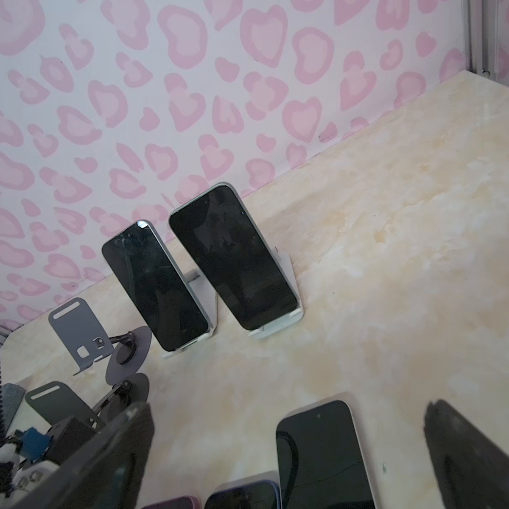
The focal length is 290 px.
**Question:** what sideways move puts the gripper in line with the blue phone @ (253, 492)?
a. right 0.027 m b. left 0.027 m
**Answer:** b

**Question:** What's the straight-line gap from fingertip to the white stand @ (278, 324)?
a. 1.018 m b. 0.223 m c. 0.476 m d. 0.104 m
**Answer:** b

**Question:** What's the forward offset of the blue phone @ (253, 492) from the fingertips along the tool axis?
a. 0.030 m b. 0.014 m c. 0.135 m d. 0.063 m
**Answer:** d

**Question:** How much up-down offset separates the blue phone @ (253, 492) from the TCP's approach line in the tool frame?
a. up 0.173 m b. down 0.173 m
**Answer:** b

**Question:** How far apart sideways are the gripper tips and the dark phone @ (213, 227), and in what direction?
a. right 0.070 m b. left 0.070 m
**Answer:** b

**Question:** How far in front of the tool tip does the dark phone @ (213, 227) sit along the gripper's axis, ignoring sideways offset?
a. 0.041 m b. 0.114 m c. 0.068 m d. 0.191 m
**Answer:** d

